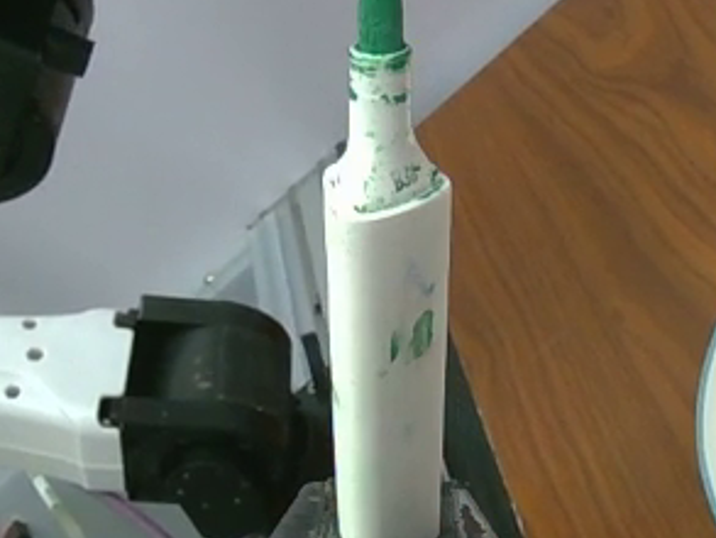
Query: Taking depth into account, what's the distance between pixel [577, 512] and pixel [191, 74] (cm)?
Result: 39.2 cm
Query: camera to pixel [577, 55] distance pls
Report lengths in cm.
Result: 56.8 cm
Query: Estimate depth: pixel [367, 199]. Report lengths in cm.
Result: 9.3 cm
